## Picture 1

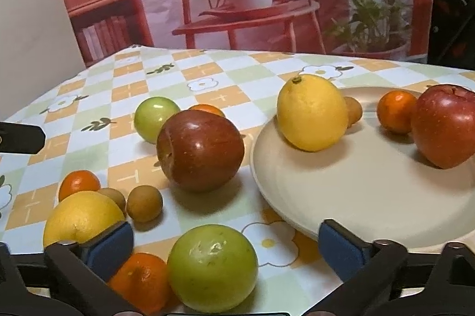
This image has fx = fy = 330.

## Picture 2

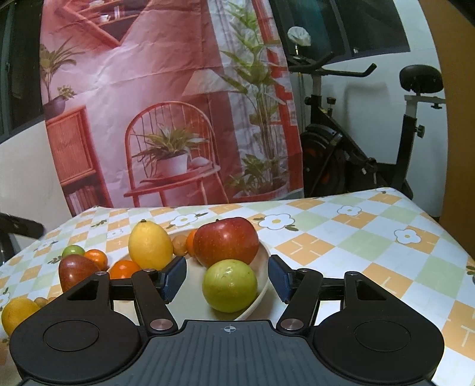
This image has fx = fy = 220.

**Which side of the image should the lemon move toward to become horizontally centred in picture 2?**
Right

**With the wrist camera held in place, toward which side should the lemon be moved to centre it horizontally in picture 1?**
Left

